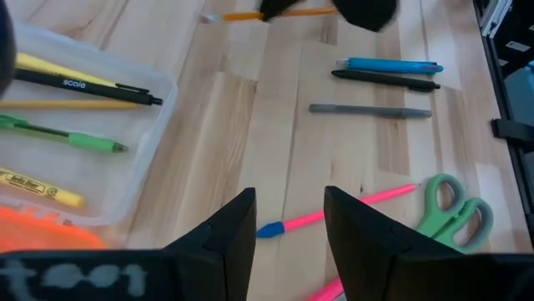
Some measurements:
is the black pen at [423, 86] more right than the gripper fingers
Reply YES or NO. YES.
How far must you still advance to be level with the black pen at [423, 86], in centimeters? 24.5 cm.
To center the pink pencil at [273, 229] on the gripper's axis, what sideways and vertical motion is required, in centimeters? 0.7 cm left, then 8.3 cm down.
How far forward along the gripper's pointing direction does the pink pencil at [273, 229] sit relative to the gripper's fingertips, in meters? 0.096 m.
